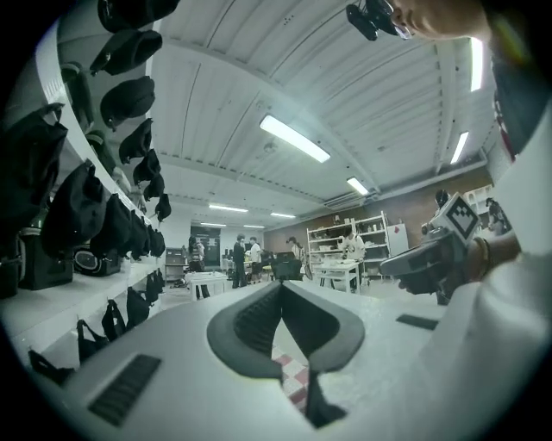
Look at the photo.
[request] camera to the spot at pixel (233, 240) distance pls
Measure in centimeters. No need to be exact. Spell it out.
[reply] five hundred twenty centimetres
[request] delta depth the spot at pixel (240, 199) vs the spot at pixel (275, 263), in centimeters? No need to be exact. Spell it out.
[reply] two hundred fifteen centimetres
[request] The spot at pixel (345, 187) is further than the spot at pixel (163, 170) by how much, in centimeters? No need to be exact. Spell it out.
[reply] one hundred forty-six centimetres
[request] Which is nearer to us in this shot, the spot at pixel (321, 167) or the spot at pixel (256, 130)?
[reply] the spot at pixel (256, 130)
